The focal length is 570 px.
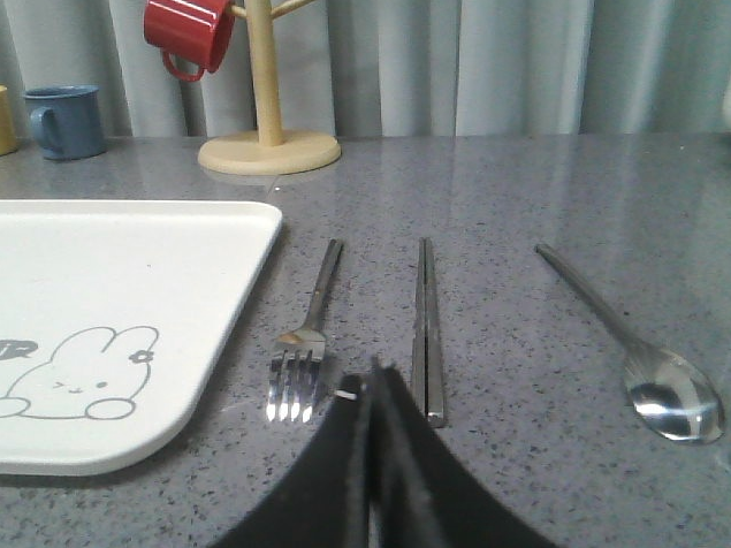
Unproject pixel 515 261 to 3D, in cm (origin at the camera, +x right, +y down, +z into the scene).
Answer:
(9.6, -0.8, 36.6)

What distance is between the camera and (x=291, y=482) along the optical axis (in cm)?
7.6

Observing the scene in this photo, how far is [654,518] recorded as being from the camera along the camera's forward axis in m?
0.191

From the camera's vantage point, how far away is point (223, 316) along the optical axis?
30.8 cm

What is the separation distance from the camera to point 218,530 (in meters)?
0.190

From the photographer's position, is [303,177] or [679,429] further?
[303,177]

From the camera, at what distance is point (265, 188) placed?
0.513 metres

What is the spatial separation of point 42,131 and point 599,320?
1.846ft

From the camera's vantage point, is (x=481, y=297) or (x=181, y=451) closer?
(x=181, y=451)

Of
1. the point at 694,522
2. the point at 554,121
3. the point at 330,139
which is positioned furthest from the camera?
the point at 554,121

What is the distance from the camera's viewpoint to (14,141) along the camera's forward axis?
0.644 metres

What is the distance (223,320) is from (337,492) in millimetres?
243

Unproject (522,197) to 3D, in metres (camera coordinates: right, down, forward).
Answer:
(0.131, -0.064, 0.475)

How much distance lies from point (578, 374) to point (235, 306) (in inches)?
6.65

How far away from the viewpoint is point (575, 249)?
38.1cm

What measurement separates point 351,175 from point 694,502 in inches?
15.93

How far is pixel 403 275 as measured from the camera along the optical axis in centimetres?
35.1

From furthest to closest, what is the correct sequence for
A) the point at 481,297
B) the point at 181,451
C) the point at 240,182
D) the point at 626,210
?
the point at 240,182 → the point at 626,210 → the point at 481,297 → the point at 181,451

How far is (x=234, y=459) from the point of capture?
0.712 feet

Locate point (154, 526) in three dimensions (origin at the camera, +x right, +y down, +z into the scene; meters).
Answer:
(-0.070, 0.084, 0.191)

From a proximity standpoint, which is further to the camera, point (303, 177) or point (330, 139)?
point (330, 139)

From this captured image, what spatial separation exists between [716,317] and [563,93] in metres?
0.419

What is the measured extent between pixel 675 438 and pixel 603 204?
27.1cm
